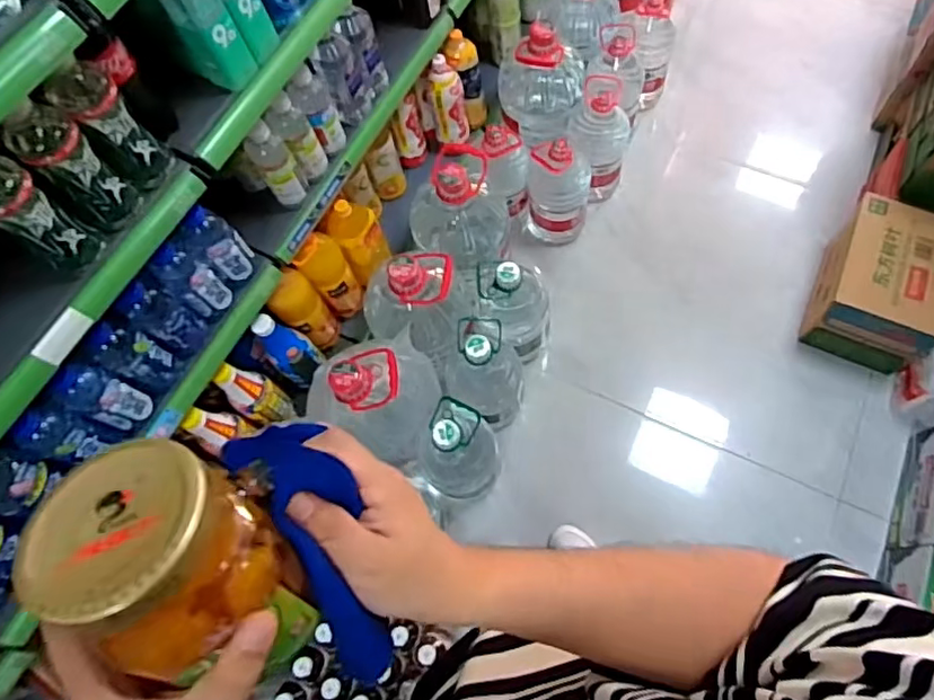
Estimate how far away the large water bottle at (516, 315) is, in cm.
142.9
